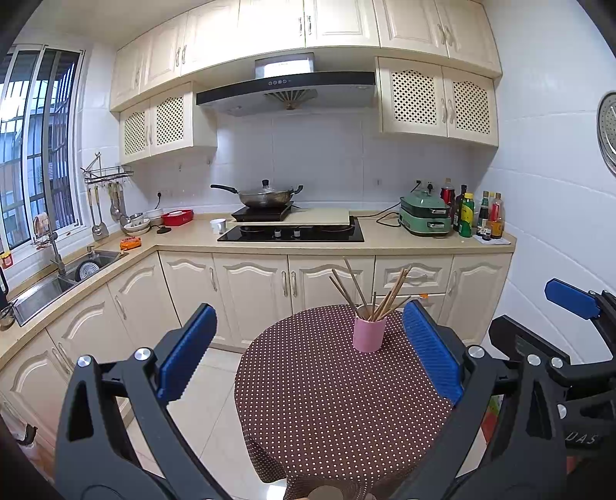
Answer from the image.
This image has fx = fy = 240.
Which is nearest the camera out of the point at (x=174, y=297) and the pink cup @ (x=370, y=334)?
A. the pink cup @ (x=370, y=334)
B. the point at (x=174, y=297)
A. the pink cup @ (x=370, y=334)

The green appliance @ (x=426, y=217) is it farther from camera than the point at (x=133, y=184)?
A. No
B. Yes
A. No

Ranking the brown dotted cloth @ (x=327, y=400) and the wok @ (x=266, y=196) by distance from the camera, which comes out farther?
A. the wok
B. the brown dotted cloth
A. the wok

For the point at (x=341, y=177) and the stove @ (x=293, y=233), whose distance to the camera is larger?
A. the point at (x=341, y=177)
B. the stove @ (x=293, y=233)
A. the point at (x=341, y=177)

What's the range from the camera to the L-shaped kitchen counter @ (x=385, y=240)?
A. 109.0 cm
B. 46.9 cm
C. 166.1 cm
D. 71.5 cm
A. 109.0 cm

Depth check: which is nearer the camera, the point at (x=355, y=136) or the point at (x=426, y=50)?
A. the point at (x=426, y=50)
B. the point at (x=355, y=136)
A. the point at (x=426, y=50)

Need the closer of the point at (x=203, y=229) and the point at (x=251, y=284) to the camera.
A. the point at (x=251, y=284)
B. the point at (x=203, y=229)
A. the point at (x=251, y=284)

